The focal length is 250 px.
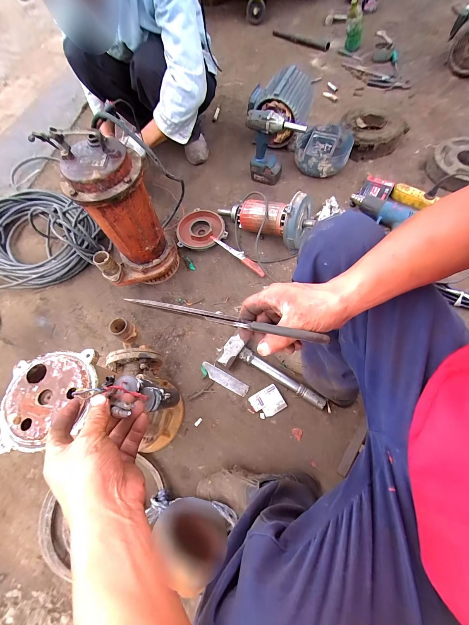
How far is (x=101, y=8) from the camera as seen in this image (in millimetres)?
757

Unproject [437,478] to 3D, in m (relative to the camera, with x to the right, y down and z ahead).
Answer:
(0.205, 0.167, 0.255)

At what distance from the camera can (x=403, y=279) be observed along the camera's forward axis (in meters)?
0.294

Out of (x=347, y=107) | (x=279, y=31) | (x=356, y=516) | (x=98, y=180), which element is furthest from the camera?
(x=279, y=31)

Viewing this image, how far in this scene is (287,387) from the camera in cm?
70.2

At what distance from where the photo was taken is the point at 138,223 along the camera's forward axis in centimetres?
66.7

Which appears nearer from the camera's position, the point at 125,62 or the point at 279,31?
the point at 125,62

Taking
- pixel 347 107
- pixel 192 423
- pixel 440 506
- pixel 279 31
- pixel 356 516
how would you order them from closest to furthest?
pixel 440 506 < pixel 356 516 < pixel 192 423 < pixel 347 107 < pixel 279 31

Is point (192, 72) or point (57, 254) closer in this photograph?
point (192, 72)

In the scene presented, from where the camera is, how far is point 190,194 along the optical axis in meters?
1.037

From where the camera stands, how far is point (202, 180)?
3.560 ft

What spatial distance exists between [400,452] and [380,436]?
0.038 m

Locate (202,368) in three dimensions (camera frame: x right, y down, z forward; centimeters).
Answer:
(-9.5, 16.7, 75.7)

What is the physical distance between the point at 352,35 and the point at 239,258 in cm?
111.3

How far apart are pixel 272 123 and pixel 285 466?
3.402 feet

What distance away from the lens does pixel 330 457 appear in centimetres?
63.1

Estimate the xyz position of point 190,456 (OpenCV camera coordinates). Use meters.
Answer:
(-0.116, 0.380, 0.666)

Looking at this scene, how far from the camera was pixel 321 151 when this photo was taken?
990 mm

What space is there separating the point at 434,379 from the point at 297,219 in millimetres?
592

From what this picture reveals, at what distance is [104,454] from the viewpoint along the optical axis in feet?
0.756

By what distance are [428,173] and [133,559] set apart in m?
1.268

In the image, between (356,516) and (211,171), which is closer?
(356,516)

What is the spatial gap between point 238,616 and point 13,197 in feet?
4.462
